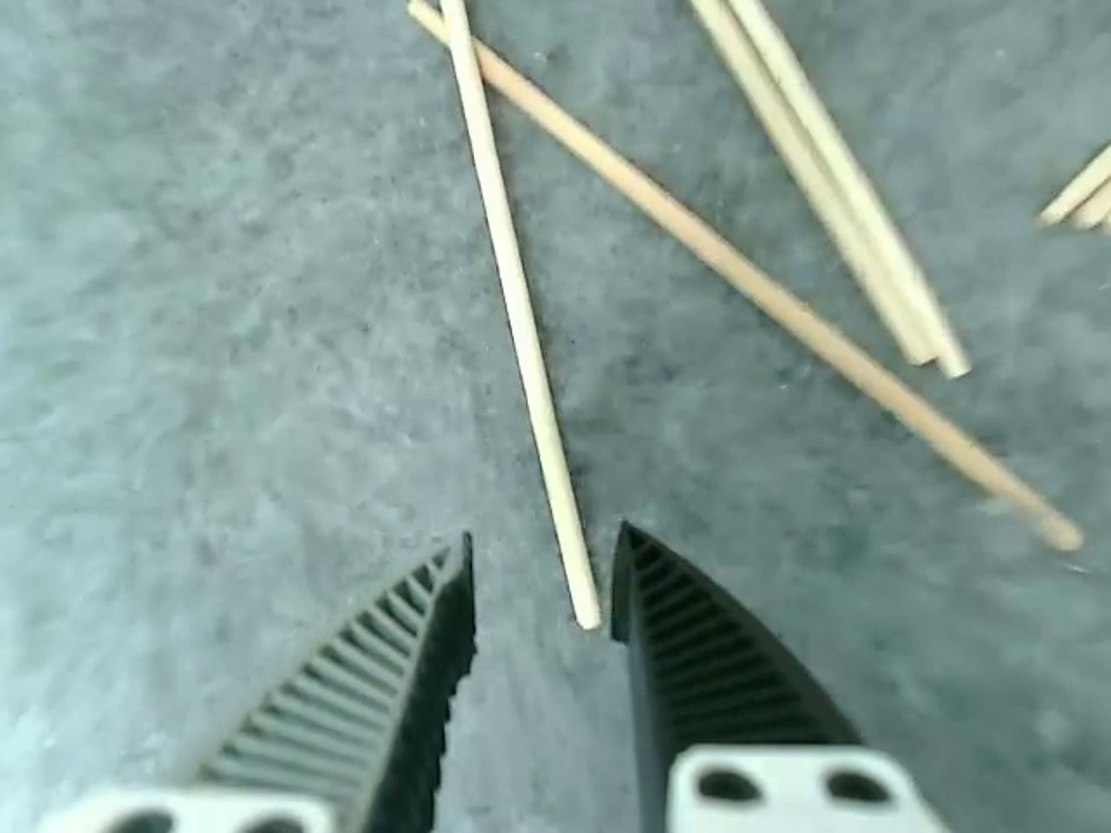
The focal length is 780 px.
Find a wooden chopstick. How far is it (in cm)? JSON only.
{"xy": [905, 276], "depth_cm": 17.2}
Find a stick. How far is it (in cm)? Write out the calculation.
Position in the image: (611, 165)
Edge pixels: (477, 57), (1079, 547)
Apparent size = sqrt((1079 - 477)^2 + (547 - 57)^2) = 776 px
Actual size: about 17.1 cm
Distance from the camera = focal length * actual size / apparent size = 780 * 17.1 / 776 = 17.2 cm
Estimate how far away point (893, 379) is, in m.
0.171
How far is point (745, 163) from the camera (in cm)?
17.6
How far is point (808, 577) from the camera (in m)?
0.171
